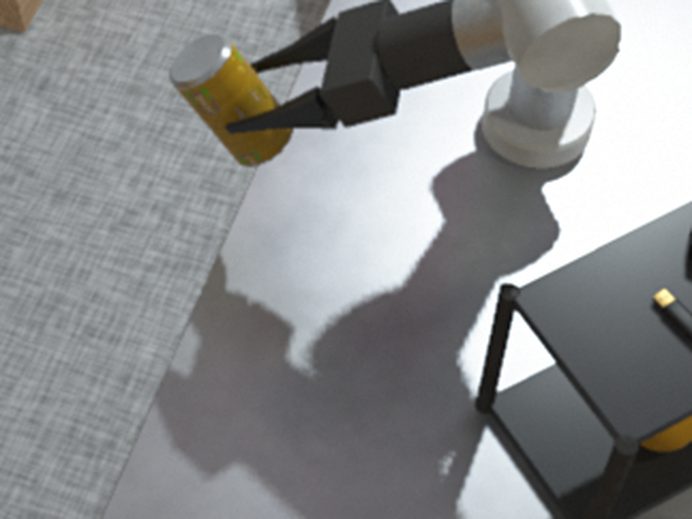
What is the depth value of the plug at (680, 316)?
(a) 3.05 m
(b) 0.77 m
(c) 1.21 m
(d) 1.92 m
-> c
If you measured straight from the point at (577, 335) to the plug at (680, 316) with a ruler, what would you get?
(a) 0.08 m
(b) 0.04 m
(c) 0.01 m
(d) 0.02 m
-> a
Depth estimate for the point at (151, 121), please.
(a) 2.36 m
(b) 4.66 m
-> a
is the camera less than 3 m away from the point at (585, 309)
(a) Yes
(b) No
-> a
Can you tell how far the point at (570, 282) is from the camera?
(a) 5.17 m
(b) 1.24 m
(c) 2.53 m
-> b
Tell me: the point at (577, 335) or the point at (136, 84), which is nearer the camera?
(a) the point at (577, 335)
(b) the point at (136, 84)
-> a
